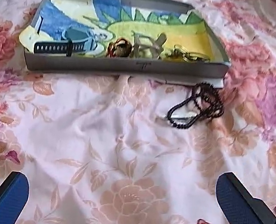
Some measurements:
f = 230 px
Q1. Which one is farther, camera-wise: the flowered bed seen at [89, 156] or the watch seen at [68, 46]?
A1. The watch is further.

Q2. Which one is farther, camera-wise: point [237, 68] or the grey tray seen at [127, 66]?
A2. Point [237, 68] is further.

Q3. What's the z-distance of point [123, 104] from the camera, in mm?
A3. Close to 284 millimeters.

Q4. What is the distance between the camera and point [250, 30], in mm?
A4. I'd estimate 589 millimeters.

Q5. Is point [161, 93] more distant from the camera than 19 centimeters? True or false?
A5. True

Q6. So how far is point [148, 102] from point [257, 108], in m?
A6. I get 0.166 meters.

